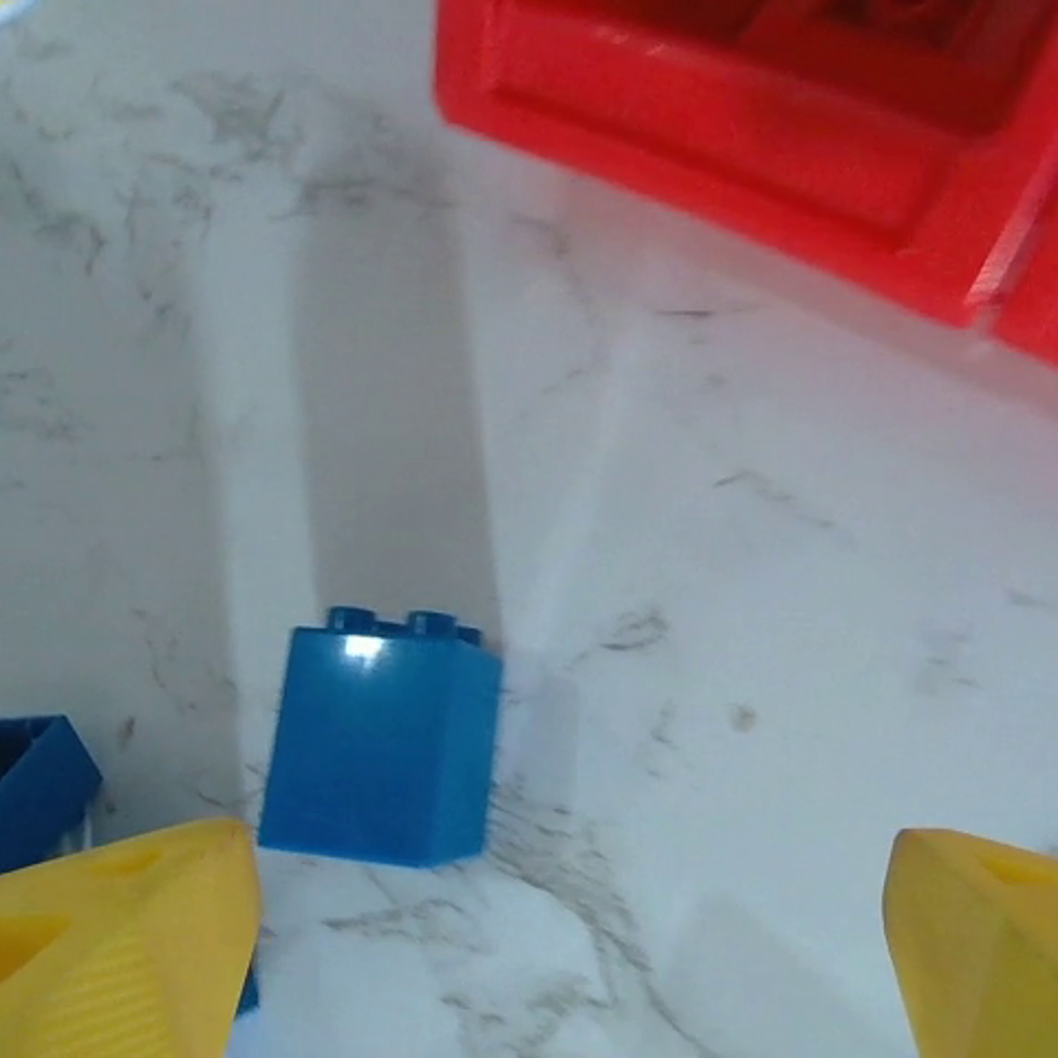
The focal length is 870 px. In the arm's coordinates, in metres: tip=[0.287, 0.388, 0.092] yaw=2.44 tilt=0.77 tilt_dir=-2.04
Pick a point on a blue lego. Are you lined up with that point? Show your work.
Blue lego: at (386, 721)
Where the gripper would land if lowered straight down: (661, 848)
Gap right in the picture ≈ -0.042 m
Gap up in the picture ≈ 0.021 m
Picture right, in the arm's axes = (cos(yaw), sin(yaw)) = (cos(2.44), sin(2.44)) = (-0.764, 0.645)
Picture up, in the arm's axes = (-sin(yaw), cos(yaw)) = (-0.645, -0.764)
Move = gap right × picture right + gap up × picture up = -0.042 × (-0.764, 0.645) + 0.021 × (-0.645, -0.764) = (0.019, -0.043) m
New position = tip + move = (0.287, 0.388) + (0.019, -0.043) = (0.306, 0.345) m
Length of the move = √(0.019² + (-0.043)²) = 0.047 m
Lined up (within 0.02 m)? 0.047 ≥ 0.02, so no
